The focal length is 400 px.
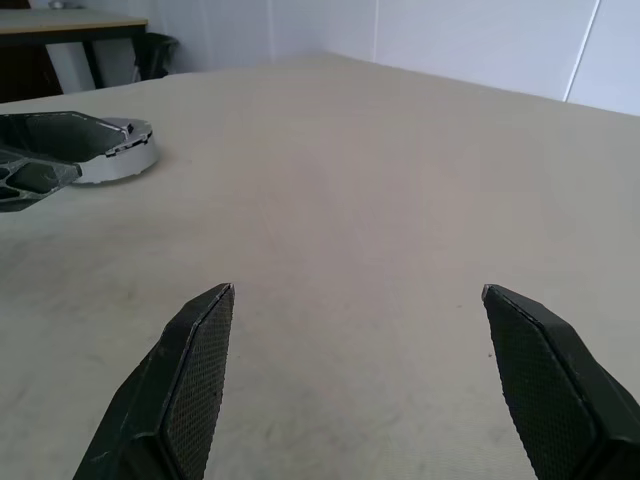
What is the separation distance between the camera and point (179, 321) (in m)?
0.08

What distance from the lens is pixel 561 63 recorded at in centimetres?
57.1

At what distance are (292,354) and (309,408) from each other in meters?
0.03

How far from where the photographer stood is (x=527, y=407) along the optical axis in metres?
0.08

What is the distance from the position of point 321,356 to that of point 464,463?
2.84 inches

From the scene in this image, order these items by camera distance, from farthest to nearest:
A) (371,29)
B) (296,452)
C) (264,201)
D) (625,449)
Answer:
(371,29) → (264,201) → (296,452) → (625,449)

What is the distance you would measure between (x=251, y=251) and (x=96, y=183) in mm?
192

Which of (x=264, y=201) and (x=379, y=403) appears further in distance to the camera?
(x=264, y=201)

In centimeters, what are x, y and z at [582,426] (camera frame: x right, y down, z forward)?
(4.3, 3.0, 6.3)

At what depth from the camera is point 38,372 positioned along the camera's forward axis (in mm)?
182

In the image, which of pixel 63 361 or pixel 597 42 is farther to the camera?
pixel 597 42

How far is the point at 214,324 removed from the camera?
0.09m

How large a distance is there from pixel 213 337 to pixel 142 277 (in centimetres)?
17.3

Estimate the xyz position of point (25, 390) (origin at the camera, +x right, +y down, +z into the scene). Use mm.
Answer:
(-129, 68, 174)

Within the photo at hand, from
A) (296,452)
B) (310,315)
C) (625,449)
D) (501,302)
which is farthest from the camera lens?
(310,315)

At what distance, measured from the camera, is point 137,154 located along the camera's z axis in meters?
0.35

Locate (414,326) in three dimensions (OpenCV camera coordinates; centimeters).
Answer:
(5.1, 4.5, 20.3)

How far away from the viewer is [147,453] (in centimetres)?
6.1

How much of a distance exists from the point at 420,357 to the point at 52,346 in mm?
181

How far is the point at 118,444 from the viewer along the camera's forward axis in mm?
59

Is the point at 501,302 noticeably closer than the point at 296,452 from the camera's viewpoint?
Yes

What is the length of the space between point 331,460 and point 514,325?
0.10 metres

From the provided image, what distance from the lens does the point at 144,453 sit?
61mm
